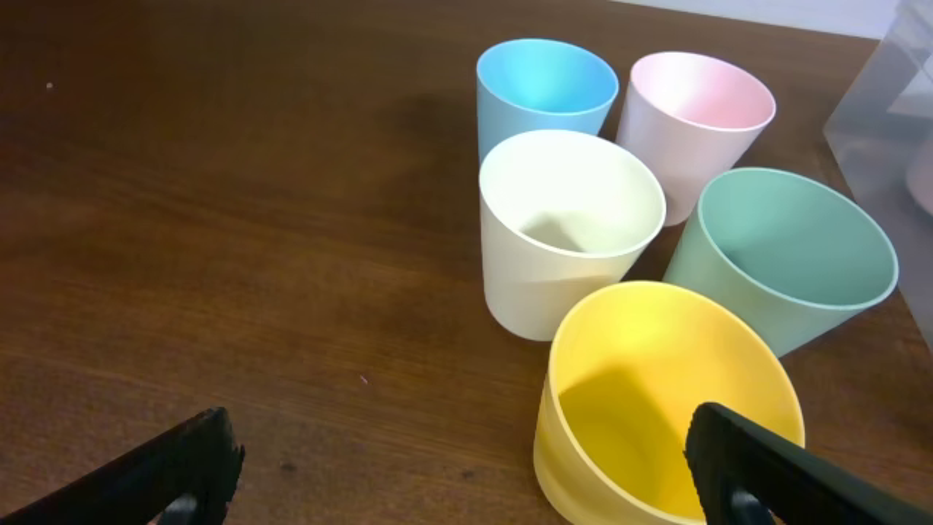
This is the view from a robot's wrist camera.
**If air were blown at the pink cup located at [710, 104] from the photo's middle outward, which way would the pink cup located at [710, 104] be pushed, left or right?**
right

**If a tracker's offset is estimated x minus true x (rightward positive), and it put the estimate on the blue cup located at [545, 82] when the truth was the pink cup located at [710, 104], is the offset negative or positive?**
negative

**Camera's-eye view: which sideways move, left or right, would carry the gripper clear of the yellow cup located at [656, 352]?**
left

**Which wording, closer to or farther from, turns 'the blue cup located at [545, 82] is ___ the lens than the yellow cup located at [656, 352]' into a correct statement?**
farther from

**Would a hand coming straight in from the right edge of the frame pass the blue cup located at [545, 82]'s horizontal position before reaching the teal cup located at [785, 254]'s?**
no

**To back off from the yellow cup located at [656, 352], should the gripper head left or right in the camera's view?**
left

